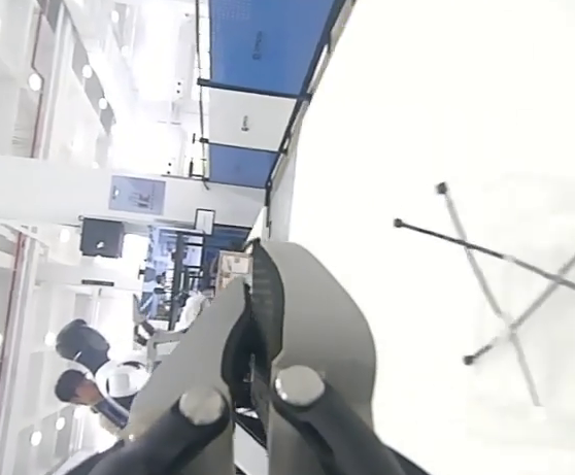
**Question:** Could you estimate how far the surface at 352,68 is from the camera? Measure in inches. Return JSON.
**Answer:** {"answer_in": 24.0}

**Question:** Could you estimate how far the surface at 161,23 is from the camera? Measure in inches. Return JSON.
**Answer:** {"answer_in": 242.8}

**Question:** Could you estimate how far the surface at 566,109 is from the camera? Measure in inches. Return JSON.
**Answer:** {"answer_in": 8.3}

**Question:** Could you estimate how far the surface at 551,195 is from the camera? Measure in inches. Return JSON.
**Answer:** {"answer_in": 8.2}

